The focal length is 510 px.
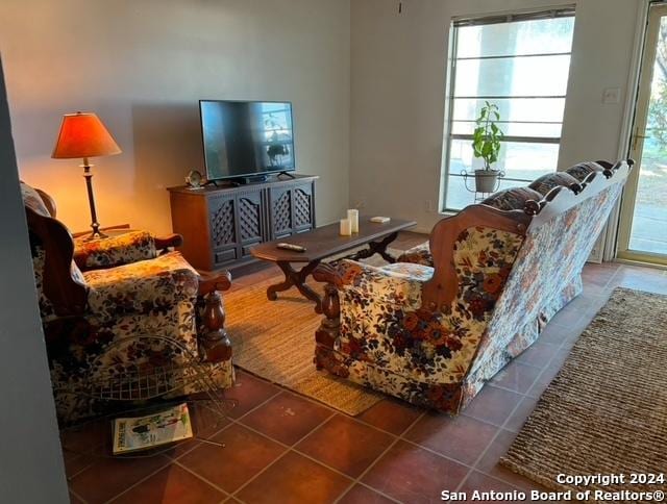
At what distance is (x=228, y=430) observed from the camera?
2.15 metres

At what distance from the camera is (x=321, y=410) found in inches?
89.8

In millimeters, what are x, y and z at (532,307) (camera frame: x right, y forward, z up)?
(1006, 2559, -282)

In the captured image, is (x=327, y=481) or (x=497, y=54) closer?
(x=327, y=481)

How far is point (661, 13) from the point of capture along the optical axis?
398cm

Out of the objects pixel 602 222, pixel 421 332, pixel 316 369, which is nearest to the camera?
pixel 421 332

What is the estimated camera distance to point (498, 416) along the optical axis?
225cm

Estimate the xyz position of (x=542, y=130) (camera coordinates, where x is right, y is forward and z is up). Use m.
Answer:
(1.97, 4.77, 1.15)

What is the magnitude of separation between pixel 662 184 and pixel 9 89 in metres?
4.93

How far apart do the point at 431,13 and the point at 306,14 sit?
1245 mm

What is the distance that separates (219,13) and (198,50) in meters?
0.40

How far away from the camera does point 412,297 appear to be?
2.16 m

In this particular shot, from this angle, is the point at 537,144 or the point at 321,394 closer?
the point at 321,394

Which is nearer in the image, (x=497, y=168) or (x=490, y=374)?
(x=490, y=374)

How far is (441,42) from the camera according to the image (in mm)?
5043

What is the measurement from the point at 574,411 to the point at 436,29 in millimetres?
4054

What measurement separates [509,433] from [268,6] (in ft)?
13.6

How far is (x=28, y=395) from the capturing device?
104 centimetres

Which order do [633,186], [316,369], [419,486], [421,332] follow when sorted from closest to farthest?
[419,486] → [421,332] → [316,369] → [633,186]

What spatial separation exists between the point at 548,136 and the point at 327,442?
151 inches

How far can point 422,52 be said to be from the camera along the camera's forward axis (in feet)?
17.0

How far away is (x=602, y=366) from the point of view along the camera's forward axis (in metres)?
2.66

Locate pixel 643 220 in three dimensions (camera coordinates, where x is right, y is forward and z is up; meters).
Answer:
(2.72, 4.43, 0.28)
